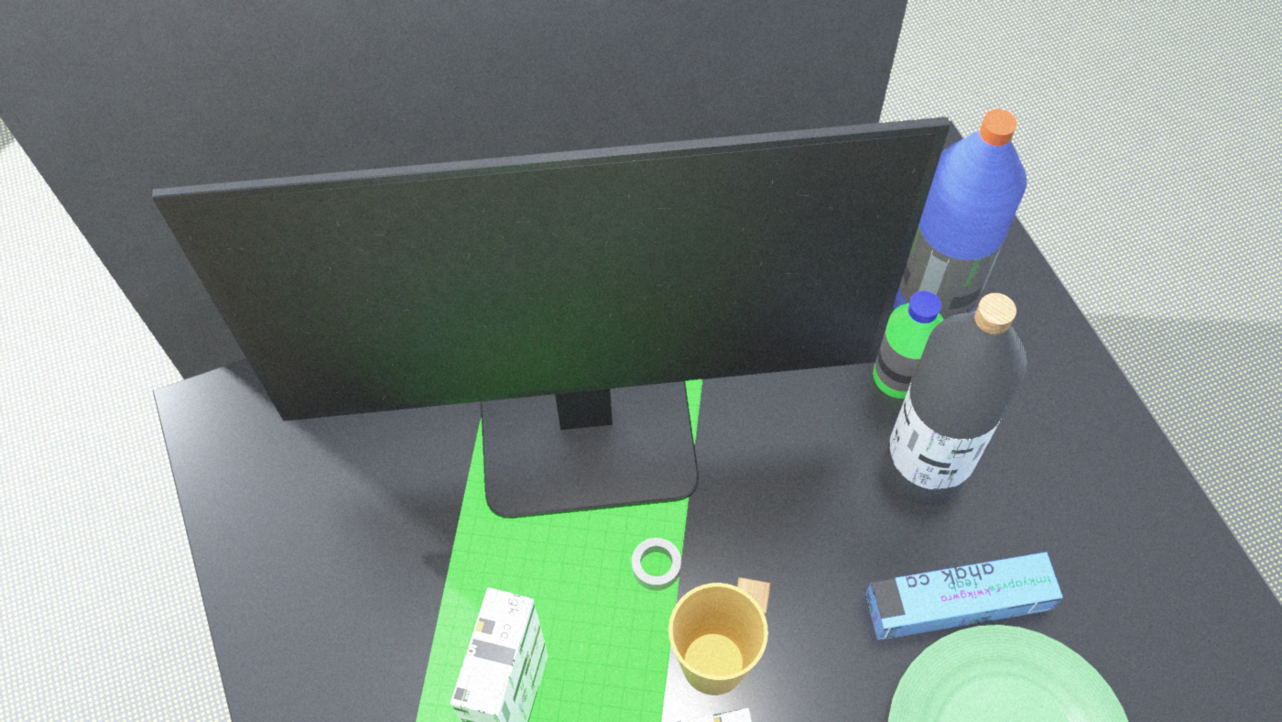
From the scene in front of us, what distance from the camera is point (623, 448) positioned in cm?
128.8

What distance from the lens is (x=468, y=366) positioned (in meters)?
1.14

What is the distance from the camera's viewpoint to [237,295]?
1.00 metres

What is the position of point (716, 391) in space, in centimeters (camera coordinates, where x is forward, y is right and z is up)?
(133.4, 8.1, -3.3)

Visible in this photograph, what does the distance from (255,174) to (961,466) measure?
80.5cm

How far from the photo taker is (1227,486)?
6.590ft

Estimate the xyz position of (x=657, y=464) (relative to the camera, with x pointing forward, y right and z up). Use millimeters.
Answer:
(1279, 17, -106)

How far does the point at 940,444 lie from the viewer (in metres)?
1.15

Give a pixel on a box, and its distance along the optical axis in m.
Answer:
[502, 661], 1.017 m

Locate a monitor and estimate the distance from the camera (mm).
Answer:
(566, 289), 1047 mm

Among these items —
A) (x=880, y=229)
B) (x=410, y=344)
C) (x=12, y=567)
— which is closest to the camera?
(x=880, y=229)

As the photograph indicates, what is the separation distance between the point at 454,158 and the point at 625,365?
0.42m

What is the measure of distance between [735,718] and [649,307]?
1.159 ft

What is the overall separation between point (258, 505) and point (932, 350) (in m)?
0.69

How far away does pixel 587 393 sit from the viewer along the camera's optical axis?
4.051 ft

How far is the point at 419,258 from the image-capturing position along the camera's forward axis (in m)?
0.98

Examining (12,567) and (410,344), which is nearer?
(410,344)

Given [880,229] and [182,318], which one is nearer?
[880,229]

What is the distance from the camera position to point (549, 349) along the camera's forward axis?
3.712 ft
